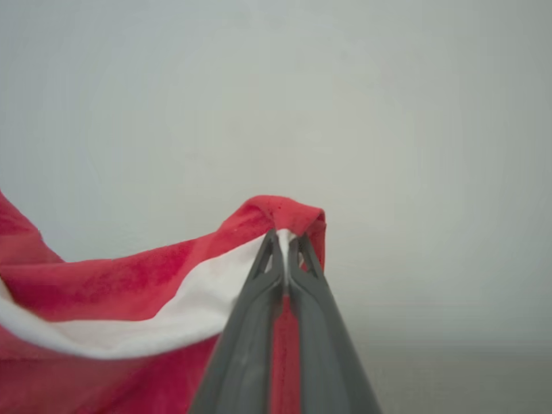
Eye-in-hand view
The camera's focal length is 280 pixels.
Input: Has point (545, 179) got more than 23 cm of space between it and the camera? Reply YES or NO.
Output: YES
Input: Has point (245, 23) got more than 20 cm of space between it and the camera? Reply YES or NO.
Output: YES
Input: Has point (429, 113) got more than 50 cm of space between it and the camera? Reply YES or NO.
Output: NO
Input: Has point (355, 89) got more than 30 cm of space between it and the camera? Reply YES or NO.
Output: YES
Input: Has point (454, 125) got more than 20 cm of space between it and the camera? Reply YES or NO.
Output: YES
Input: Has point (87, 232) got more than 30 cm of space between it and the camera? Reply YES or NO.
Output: YES
